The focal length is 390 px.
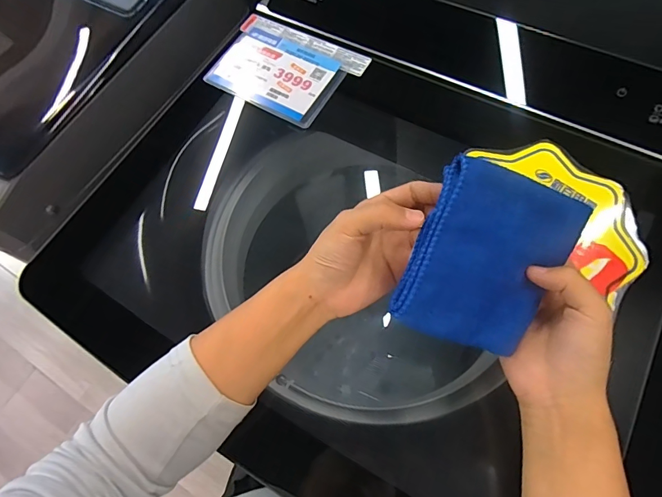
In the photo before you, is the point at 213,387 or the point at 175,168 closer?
the point at 213,387

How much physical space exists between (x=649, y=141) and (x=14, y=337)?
195.5 centimetres

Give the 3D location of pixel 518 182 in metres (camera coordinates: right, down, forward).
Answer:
(0.128, -0.045, 0.266)

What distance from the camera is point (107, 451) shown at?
0.923 feet

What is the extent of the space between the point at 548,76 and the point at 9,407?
6.349 ft

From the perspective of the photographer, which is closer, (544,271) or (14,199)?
(544,271)

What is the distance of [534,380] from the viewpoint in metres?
0.28

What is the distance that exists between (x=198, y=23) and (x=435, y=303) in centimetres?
61.7

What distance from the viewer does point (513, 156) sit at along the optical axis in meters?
0.42

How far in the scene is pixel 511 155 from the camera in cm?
41.8

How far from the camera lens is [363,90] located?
2.103ft

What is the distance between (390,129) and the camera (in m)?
0.55

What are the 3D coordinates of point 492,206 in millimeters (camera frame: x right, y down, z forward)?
(110, -29, 266)

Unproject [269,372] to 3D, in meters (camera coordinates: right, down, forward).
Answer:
(-0.050, 0.101, 0.317)

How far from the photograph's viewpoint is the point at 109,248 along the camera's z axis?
0.44 metres

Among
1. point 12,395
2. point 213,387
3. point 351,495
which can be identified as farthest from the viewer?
point 12,395

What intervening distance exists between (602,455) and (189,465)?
11.76 inches

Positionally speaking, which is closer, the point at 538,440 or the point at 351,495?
the point at 538,440

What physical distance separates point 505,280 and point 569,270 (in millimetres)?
41

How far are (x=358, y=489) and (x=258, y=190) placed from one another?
489 mm

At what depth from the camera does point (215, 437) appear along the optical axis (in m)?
0.32

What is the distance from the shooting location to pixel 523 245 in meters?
0.28

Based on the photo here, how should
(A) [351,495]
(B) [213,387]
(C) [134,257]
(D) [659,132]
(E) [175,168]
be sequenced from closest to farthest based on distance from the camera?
(B) [213,387] → (C) [134,257] → (E) [175,168] → (A) [351,495] → (D) [659,132]
